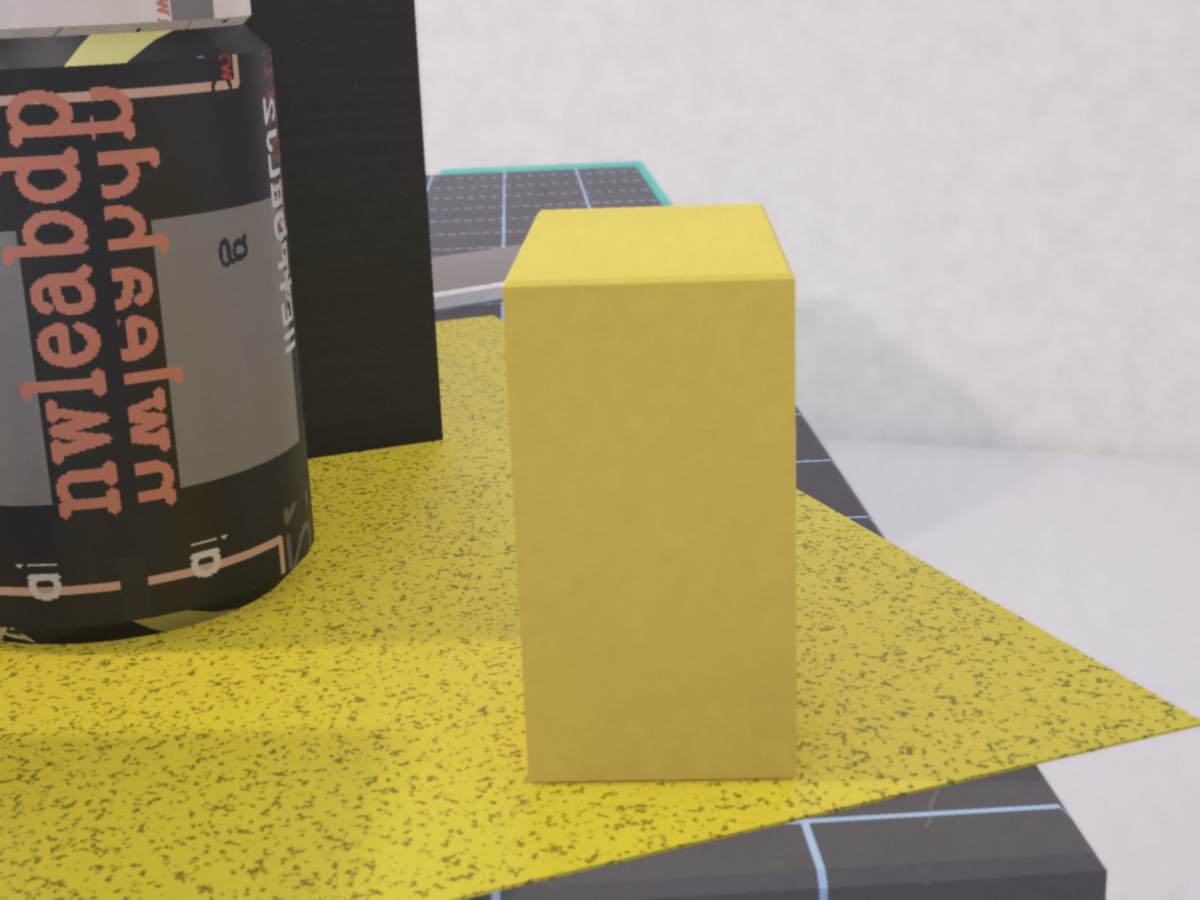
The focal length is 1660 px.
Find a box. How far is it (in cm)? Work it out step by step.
Pixel: (655, 493)
Opposite edges: (513, 495), (795, 491)
Size in the image = sqrt((795 - 513)^2 + (495 - 491)^2) = 282 px
Actual size: about 4.4 cm
Depth = focal length * actual size / size in the image = 1660 * 4.4 / 282 = 25.9 cm
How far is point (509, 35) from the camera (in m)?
3.724
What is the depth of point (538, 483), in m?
0.258
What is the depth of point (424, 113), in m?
3.843
